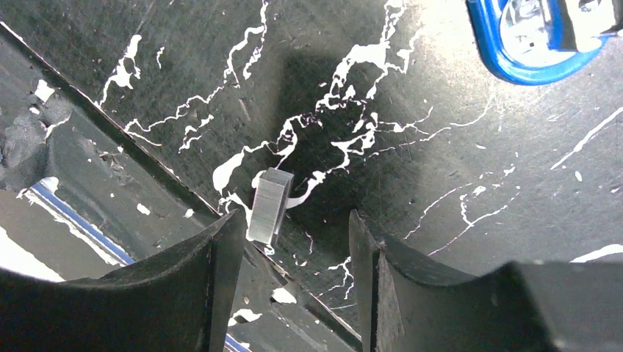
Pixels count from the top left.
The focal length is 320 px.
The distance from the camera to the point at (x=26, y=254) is 21.3 cm.
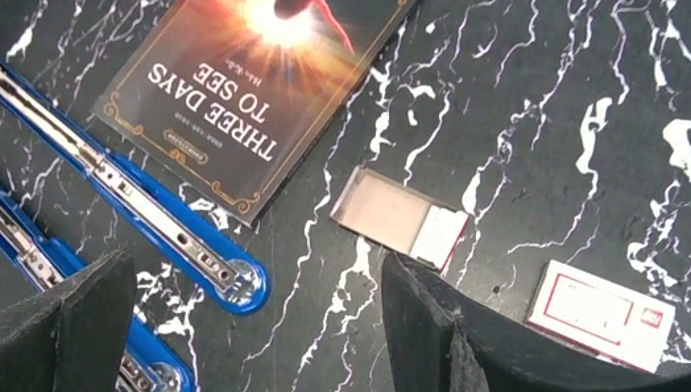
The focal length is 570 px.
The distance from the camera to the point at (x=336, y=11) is 40.4 cm.
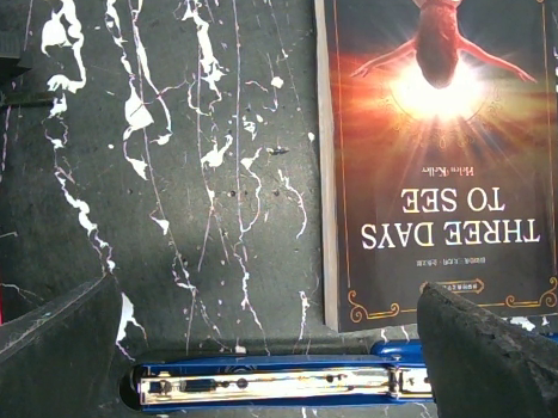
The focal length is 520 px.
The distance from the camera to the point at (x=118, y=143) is 28.3 cm.
